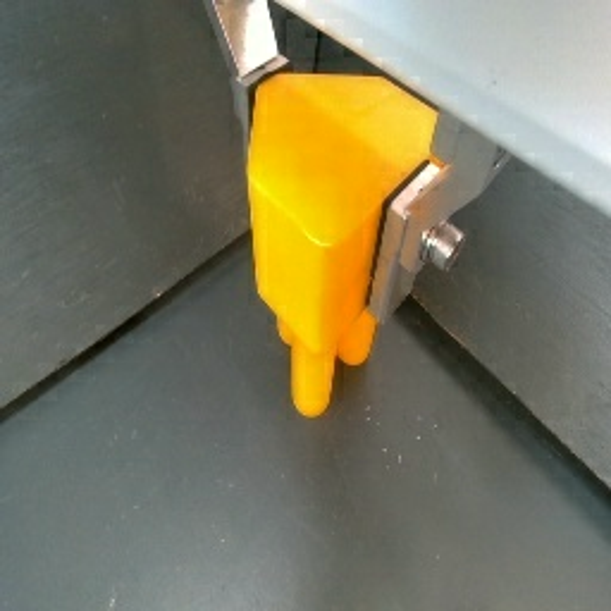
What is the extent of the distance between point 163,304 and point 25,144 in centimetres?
8.6

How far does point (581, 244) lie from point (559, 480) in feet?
0.261

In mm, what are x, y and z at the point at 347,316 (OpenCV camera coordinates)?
(17, 2, 129)

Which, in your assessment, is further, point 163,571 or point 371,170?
point 163,571

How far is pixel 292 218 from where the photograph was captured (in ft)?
0.349

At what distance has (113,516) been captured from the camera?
0.160 m

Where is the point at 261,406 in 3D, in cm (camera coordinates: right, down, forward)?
(-1.8, 3.6, 18.4)

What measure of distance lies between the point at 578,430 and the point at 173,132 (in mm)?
225

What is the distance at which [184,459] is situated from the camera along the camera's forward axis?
172 mm

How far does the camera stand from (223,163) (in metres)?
0.220

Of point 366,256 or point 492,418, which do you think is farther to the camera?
point 492,418

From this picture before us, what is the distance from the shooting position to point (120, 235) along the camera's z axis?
196 mm

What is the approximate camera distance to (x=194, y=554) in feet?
0.502

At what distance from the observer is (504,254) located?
178 millimetres

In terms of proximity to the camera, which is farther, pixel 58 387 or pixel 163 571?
pixel 58 387

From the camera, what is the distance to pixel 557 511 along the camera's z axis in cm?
15.9

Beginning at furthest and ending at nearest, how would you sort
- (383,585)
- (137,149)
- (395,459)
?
(137,149) > (395,459) > (383,585)

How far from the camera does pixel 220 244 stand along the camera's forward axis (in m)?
0.221

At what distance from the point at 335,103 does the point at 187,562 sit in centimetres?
14.7

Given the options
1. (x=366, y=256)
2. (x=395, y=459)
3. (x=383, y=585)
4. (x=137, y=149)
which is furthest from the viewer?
(x=137, y=149)

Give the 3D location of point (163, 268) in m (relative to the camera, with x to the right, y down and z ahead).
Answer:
(-0.074, -0.016, 0.206)

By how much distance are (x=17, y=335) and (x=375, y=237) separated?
17.1cm
